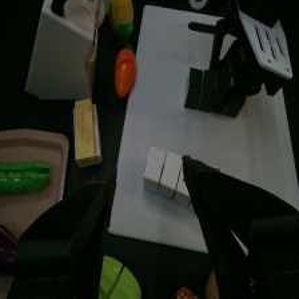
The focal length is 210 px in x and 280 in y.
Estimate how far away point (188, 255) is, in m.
0.272
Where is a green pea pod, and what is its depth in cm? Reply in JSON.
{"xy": [13, 175], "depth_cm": 27.7}
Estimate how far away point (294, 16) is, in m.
0.451
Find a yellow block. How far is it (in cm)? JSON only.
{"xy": [90, 132], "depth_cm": 29.9}
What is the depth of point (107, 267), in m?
0.237
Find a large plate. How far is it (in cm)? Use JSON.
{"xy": [29, 212], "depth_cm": 28.4}
